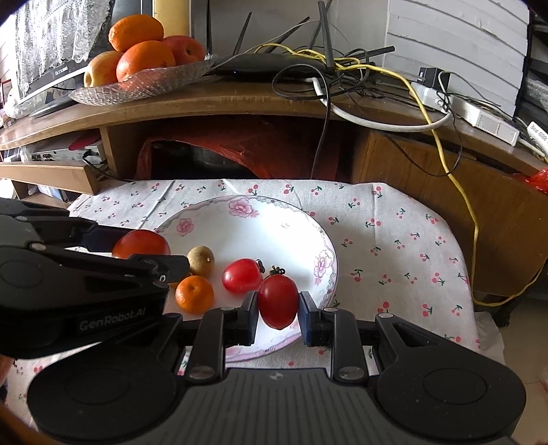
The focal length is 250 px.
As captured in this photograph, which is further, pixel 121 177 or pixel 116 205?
pixel 121 177

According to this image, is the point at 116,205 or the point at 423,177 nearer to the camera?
the point at 423,177

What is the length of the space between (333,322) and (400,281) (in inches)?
6.77

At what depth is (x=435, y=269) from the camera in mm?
239

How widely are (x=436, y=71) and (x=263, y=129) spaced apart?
1.055ft

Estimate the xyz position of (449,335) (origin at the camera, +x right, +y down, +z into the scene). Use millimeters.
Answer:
(164, 92, 186)

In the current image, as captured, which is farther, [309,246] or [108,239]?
[309,246]

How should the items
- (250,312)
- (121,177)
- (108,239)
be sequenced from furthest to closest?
(121,177) > (108,239) > (250,312)

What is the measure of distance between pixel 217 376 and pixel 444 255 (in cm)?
28.7

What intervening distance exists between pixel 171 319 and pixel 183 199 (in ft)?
0.91

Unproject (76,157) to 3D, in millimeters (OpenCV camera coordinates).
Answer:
(-378, -151, 356)

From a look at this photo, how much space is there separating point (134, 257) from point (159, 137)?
1.140 ft

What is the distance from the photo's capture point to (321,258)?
0.747 ft

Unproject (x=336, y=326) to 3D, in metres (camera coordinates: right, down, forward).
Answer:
(0.021, 0.031, 0.086)

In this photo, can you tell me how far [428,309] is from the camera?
0.685 feet

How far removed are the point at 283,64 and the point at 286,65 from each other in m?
0.01

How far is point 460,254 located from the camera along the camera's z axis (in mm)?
249

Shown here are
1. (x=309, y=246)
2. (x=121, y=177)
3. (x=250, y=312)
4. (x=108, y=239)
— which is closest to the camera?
(x=250, y=312)

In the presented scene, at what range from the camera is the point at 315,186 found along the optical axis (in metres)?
0.31

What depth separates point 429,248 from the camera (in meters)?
0.26

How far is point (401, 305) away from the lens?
8.51 inches

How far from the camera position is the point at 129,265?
4.13 inches

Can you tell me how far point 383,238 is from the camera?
274 millimetres
